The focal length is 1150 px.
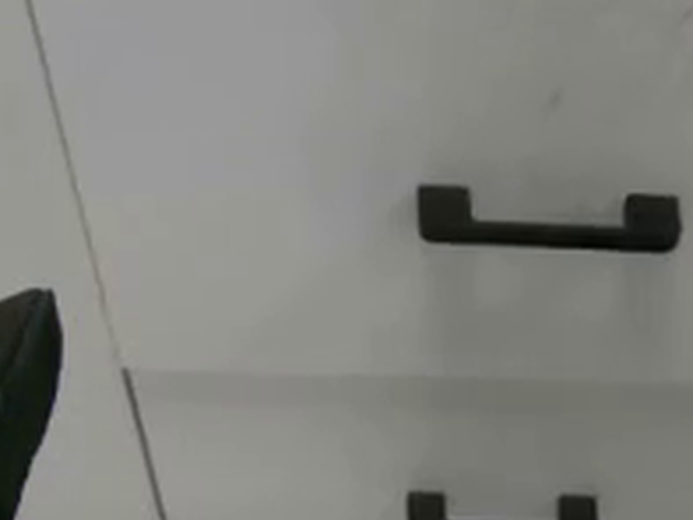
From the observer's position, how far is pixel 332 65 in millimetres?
419

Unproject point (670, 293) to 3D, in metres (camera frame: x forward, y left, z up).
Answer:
(0.487, -0.139, -0.015)

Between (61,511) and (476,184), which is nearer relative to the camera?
(476,184)

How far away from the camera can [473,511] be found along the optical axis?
60.3 cm

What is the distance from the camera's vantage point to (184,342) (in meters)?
0.521

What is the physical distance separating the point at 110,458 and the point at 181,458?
1.41 inches

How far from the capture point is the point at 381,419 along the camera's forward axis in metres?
0.555

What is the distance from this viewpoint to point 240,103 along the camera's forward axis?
0.433 m

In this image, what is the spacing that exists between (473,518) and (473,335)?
14.6 centimetres

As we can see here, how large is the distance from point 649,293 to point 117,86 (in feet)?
0.761

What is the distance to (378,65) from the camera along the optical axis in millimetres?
418

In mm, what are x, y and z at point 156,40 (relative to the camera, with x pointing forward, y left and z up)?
(417, 66, 75)

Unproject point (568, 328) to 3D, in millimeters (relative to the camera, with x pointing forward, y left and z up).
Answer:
(503, -98, -31)

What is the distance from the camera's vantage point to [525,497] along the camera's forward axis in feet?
1.951

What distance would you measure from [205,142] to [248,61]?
0.132 ft

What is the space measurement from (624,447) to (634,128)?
198 millimetres

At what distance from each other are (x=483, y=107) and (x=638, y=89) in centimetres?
5.6

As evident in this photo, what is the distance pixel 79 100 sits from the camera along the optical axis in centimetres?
43.7

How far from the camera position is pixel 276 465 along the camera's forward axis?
0.583 m
